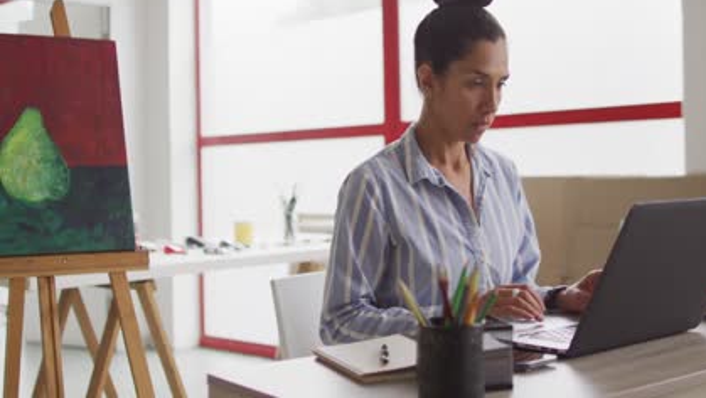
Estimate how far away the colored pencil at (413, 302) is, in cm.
113.6
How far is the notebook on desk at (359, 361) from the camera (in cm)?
135.6
